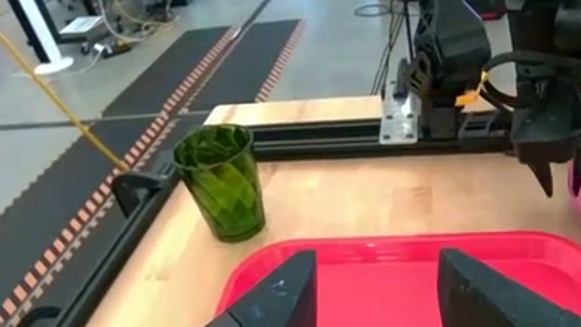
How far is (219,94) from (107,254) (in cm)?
249.5

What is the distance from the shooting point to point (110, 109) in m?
3.094

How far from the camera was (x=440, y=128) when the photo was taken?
1.991ft

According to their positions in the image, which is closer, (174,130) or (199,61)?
(174,130)

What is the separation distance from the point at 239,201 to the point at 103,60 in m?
3.753

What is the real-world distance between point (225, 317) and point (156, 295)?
0.466 metres

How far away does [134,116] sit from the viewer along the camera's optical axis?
2946 mm

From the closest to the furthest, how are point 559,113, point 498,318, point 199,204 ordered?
1. point 498,318
2. point 559,113
3. point 199,204

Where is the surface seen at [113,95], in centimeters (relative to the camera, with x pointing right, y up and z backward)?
(-114.1, 43.4, -327.2)

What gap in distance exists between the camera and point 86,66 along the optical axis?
12.733 feet

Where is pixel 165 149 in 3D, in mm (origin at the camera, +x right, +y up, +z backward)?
(-632, 68, -2540)

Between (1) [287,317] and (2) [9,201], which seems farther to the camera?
(2) [9,201]

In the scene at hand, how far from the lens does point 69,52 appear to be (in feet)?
13.853

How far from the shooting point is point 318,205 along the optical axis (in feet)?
1.893

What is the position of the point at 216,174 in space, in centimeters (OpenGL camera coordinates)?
(-7.5, -1.2, -50.5)

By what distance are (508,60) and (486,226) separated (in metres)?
0.173

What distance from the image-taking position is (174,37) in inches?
159.29

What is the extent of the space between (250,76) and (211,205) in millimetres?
2662

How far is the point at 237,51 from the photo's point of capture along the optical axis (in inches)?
139.44

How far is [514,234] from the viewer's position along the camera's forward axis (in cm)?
45.2

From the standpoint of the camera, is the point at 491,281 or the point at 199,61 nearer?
the point at 491,281

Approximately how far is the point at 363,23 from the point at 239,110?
2938mm

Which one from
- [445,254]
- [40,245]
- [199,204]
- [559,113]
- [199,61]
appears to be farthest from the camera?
[199,61]
